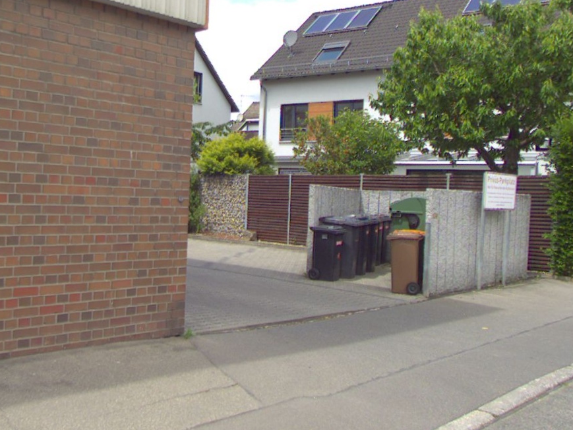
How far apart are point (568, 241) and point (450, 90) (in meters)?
3.75

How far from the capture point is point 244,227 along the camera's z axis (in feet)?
62.4

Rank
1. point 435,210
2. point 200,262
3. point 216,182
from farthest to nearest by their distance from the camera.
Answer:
1. point 216,182
2. point 200,262
3. point 435,210

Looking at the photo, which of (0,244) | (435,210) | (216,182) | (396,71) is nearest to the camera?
(0,244)

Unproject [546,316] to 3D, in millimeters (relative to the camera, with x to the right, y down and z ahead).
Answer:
(3246, 1262, 9436)

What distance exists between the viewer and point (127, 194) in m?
5.89

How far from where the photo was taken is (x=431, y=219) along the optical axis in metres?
10.8

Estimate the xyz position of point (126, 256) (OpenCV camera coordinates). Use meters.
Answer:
(-1.46, 0.37, 5.90)

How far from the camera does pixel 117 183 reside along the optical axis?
5.81 metres

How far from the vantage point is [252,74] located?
31009 mm

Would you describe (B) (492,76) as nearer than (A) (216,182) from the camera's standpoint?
Yes

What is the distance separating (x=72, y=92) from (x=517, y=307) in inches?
283

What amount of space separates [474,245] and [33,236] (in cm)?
834

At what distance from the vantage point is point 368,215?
41.7 feet

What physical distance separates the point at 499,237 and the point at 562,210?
1954 millimetres

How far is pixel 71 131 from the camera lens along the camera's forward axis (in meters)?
5.39

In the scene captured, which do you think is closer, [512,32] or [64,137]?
[64,137]

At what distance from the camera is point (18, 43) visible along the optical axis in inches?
194

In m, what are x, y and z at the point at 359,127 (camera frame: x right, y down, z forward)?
(2.26, -2.78, 22.58)

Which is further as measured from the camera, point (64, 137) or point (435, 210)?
point (435, 210)

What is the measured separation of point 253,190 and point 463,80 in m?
6.39

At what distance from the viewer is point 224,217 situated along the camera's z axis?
19589 millimetres

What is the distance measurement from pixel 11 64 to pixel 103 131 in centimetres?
105
